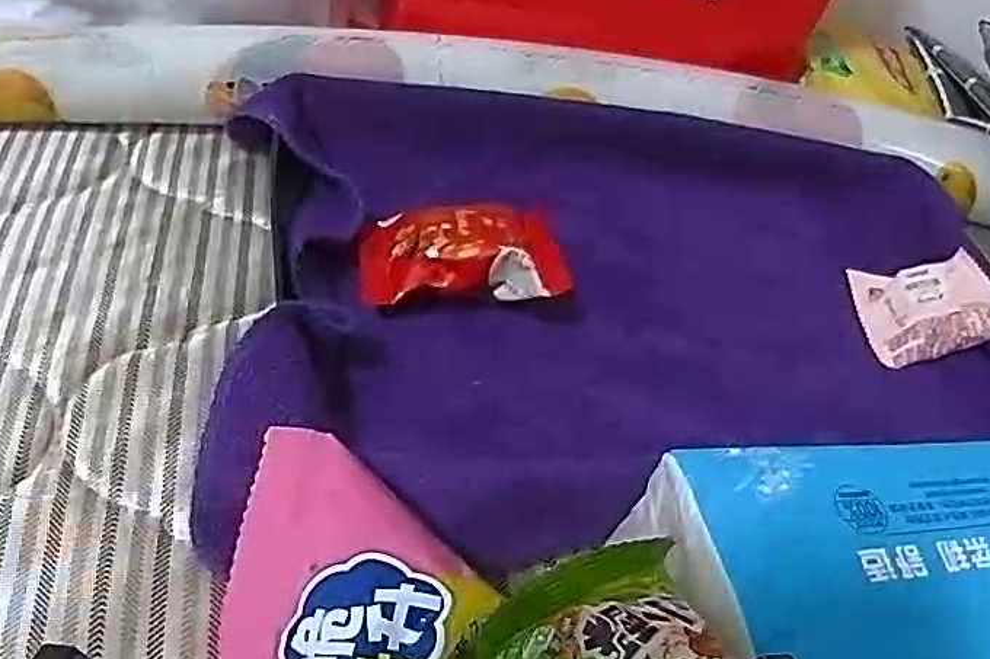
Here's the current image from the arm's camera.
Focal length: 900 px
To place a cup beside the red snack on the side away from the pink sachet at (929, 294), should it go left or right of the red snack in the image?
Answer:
Left
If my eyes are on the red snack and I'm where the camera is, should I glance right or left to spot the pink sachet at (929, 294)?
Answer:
Right
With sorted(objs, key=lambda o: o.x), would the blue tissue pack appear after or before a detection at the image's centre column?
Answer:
After
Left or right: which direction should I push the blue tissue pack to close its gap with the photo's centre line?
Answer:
Left
